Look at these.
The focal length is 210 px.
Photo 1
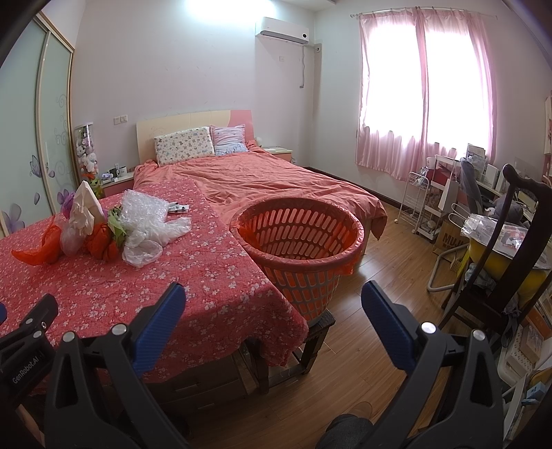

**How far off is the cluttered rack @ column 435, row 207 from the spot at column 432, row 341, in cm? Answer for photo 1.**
About 216 centimetres.

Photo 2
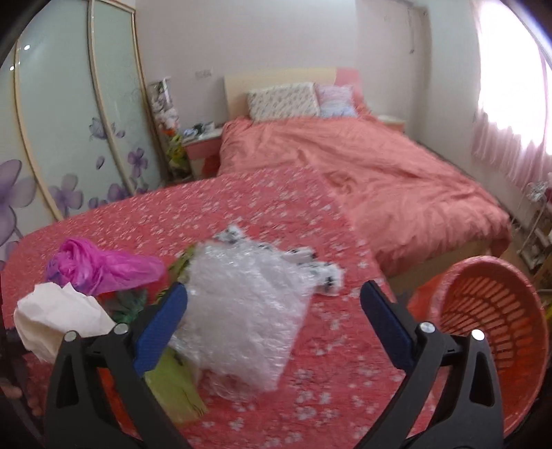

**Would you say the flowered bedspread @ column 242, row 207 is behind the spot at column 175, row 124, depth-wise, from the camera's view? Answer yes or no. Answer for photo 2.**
No.

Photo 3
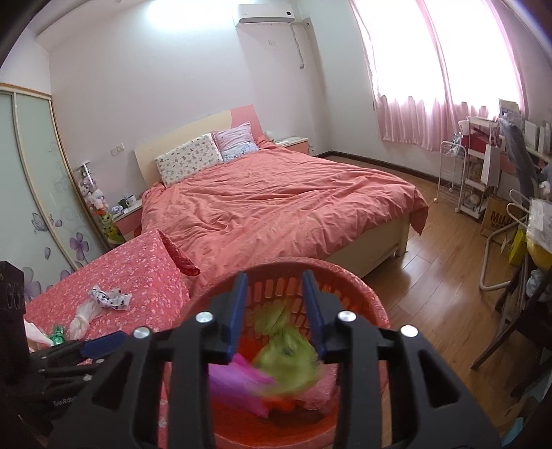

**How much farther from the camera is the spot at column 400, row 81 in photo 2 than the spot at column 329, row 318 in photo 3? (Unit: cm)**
186 centimetres.

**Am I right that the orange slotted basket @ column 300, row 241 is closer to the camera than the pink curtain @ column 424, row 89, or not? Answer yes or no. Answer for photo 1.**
Yes.

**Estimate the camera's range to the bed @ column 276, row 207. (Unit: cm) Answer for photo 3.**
About 103 centimetres.

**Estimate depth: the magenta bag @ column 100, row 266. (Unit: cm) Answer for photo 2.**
About 15 centimetres.

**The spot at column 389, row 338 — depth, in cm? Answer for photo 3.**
About 7 centimetres.

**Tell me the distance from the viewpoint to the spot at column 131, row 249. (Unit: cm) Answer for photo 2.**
About 28 centimetres.

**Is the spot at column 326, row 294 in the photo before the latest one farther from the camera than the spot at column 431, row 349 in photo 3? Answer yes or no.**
Yes.

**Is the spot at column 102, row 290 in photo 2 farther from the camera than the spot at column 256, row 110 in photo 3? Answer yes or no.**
No.

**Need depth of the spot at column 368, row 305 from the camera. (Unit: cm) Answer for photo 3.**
About 22 centimetres.

